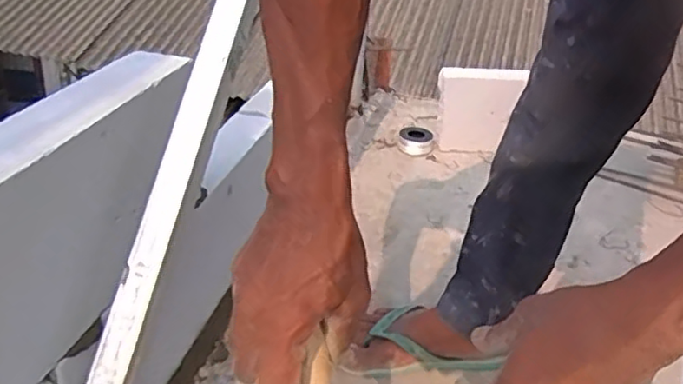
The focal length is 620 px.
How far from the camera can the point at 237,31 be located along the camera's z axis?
669 millimetres

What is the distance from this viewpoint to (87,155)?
1.920 feet

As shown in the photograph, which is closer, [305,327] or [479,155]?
[305,327]

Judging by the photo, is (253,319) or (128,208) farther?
(128,208)

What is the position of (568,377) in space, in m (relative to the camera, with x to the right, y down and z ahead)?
(0.142, 0.115, 0.379)

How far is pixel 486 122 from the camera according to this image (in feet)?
4.761

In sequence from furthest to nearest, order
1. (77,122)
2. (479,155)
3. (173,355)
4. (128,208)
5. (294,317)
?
(479,155), (173,355), (128,208), (77,122), (294,317)

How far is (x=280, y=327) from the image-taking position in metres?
0.401

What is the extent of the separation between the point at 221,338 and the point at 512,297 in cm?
42.6

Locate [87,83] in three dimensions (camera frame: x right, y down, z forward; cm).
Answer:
(-25.9, -11.3, 66.6)

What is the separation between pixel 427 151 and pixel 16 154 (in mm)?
1066

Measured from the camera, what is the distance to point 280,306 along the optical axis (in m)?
0.403

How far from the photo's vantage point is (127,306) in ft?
2.022

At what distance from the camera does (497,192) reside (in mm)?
750

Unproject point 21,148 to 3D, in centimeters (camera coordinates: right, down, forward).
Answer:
(-25.8, -3.7, 53.8)

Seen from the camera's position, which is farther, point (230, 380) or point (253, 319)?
point (230, 380)

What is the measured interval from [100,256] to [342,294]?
324 mm

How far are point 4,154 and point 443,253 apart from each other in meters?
0.789

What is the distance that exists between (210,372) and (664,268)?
2.285 ft

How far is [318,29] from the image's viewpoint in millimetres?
393

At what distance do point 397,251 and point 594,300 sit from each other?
783mm

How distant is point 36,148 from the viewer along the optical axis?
1.775 ft

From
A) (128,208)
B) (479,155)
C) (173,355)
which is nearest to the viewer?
(128,208)
